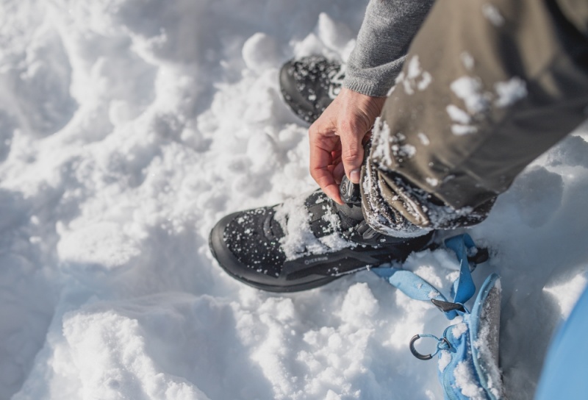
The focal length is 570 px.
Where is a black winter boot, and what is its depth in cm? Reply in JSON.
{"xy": [303, 243], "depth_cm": 75.7}
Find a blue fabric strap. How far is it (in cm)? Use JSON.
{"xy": [428, 289], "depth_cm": 69.8}
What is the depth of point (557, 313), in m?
0.66
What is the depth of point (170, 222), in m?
0.86
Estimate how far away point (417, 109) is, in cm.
47.5
